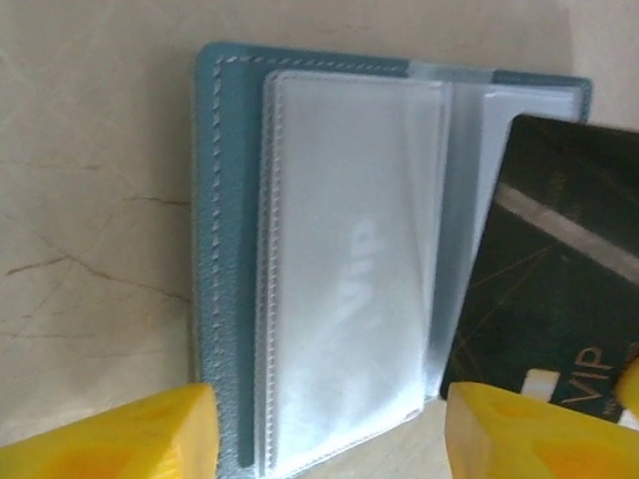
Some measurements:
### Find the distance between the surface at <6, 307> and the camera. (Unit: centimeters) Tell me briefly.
Looks like 9.6 centimeters.

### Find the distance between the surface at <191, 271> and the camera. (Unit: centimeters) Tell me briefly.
Looks like 11.6 centimeters.

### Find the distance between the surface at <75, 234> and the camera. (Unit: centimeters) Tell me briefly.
Looks like 10.0 centimeters.

